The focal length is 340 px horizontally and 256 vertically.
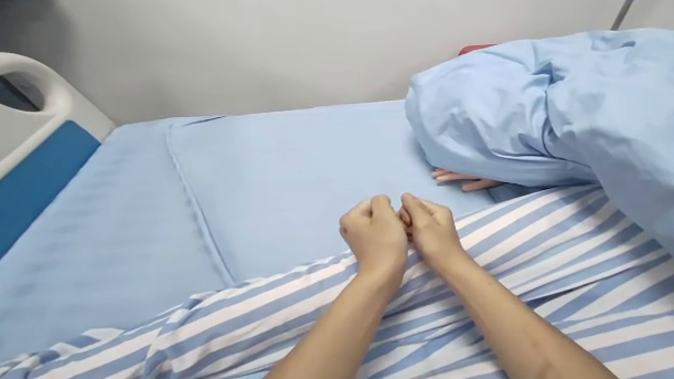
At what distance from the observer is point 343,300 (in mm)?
295

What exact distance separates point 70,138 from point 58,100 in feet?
0.325

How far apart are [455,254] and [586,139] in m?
0.211

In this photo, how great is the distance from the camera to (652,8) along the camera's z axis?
86.2 cm

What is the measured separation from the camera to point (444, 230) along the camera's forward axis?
34.1cm

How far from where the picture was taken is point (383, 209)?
0.342m

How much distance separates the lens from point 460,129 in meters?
0.491

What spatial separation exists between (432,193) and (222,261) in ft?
1.188

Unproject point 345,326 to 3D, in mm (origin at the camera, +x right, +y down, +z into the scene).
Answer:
(10, 136, 278)

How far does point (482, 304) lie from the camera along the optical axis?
11.72 inches

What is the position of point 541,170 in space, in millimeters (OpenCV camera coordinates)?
(290, -34, 438)

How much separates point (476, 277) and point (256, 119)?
722mm

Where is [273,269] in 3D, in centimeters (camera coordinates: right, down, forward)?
(-8.3, 14.6, 53.1)

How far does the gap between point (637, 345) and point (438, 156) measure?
40.7cm

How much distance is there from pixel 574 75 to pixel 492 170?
20.9 centimetres

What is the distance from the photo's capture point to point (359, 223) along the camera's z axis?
34.4 centimetres

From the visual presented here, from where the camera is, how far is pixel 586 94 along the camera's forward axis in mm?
324

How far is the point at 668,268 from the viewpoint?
32.4cm
